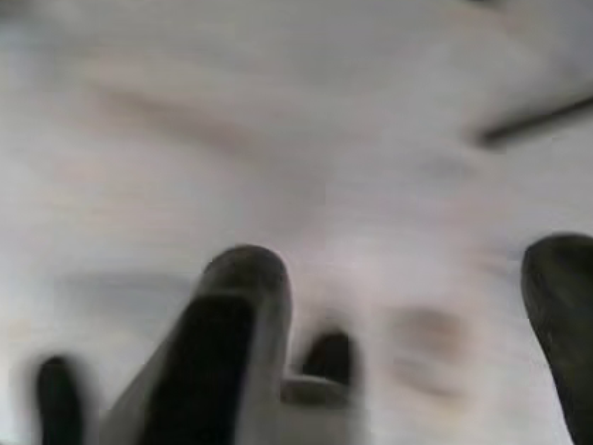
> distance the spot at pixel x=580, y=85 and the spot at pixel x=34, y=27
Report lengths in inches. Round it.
About 27 in apart.
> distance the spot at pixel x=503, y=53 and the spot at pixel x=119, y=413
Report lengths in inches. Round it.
About 29 in apart.
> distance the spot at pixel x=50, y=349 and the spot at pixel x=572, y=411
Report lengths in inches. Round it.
About 26 in apart.
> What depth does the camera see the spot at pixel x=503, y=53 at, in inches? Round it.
28 in or so.
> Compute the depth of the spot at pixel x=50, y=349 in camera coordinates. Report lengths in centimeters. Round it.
64 cm from the camera.
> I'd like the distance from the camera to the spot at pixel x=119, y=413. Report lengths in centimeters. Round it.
That's 7 cm.
